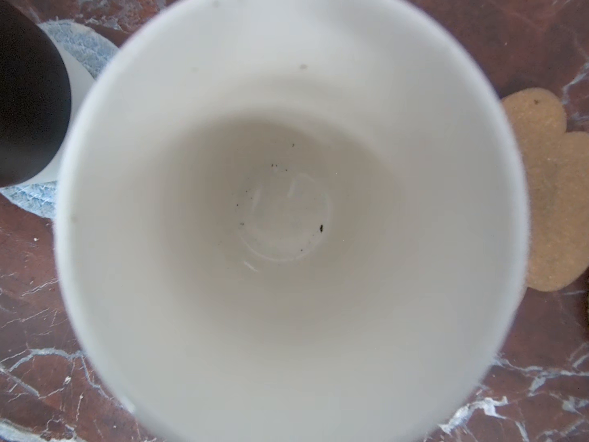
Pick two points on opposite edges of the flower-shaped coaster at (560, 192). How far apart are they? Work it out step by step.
Actual size ~ 9.9 cm
Edge pixels: (550, 92), (575, 280)
Apparent size = sqrt((575 - 550)**2 + (280 - 92)**2) = 190 px
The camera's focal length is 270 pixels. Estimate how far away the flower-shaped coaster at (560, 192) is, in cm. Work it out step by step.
Distance = focal length * actual size / apparent size = 270 * 9.9 / 190 = 14.1 cm
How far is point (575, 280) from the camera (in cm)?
16.1
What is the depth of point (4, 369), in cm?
17.2
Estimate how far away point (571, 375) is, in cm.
16.4
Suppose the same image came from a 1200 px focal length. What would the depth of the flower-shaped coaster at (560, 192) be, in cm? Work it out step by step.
Distance = focal length * actual size / apparent size = 1200 * 9.9 / 190 = 62.5 cm
